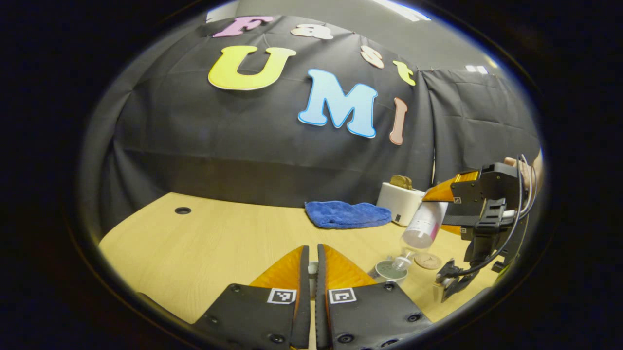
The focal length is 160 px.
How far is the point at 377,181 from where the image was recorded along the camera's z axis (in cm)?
73.8

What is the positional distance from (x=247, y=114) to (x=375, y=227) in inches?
27.04

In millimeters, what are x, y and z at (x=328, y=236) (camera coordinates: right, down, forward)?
(52, 184, 439)

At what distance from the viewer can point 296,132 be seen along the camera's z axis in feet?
1.86

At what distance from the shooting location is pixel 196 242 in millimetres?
256

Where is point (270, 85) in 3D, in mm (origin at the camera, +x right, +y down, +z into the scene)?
(-161, -438, 497)

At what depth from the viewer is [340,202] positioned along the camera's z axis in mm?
657

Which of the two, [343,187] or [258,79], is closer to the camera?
[258,79]

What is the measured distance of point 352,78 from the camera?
0.59m

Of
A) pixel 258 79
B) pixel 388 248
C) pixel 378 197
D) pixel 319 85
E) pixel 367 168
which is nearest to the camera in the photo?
pixel 388 248

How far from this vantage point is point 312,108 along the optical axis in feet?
1.85

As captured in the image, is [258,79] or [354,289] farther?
[258,79]

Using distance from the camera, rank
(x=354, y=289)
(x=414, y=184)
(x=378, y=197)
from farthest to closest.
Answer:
(x=414, y=184) > (x=378, y=197) > (x=354, y=289)

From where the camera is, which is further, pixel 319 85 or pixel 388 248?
pixel 319 85

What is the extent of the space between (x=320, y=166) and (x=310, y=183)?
0.308ft

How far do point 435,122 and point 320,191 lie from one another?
3.389 ft

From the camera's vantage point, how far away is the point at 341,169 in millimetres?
659

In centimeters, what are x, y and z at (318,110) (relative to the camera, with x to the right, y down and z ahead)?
(2.9, -33.3, 57.2)

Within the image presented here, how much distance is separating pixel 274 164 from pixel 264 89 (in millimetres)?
348

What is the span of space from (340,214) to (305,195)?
0.555ft

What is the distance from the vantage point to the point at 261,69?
0.43 m

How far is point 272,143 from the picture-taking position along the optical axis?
54.9 cm

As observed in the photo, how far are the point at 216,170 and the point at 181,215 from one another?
0.785ft
